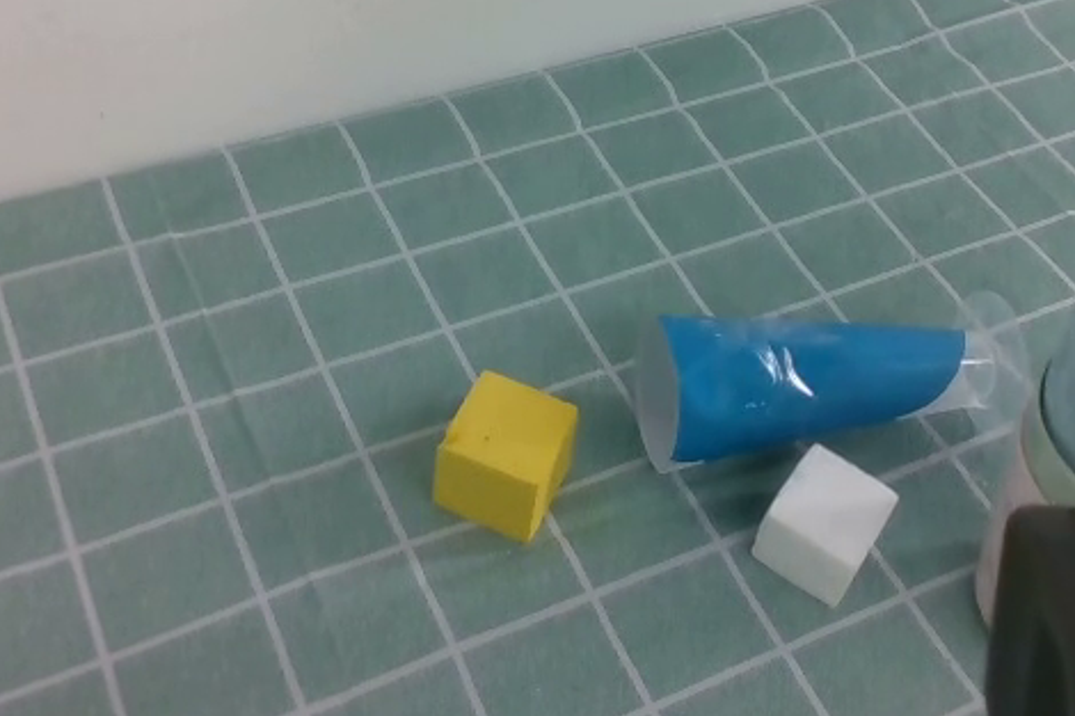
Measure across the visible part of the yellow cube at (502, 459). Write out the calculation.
Real size ≈ 4.8 cm
Edges: (476, 520), (534, 389)
Size in pixels = √((534 - 476)² + (520 - 389)²) = 143 px
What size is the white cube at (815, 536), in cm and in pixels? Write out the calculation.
Real size ≈ 4.2 cm
Edges: (790, 579), (856, 469)
Size in pixels = √((856 - 790)² + (579 - 469)²) = 128 px
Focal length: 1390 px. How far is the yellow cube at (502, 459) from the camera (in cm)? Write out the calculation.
Depth = focal length · real size / size in pixels = 1390 · 4.8 / 143 = 46.7 cm
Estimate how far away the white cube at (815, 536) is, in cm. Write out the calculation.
Depth = focal length · real size / size in pixels = 1390 · 4.2 / 128 = 45.6 cm
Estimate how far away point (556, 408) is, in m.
0.46
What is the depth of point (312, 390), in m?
0.50
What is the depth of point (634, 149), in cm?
60.4
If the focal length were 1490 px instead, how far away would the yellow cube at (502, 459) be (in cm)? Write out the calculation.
Depth = focal length · real size / size in pixels = 1490 · 4.8 / 143 = 50.0 cm
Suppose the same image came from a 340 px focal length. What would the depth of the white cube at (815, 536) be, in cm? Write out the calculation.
Depth = focal length · real size / size in pixels = 340 · 4.2 / 128 = 11.2 cm
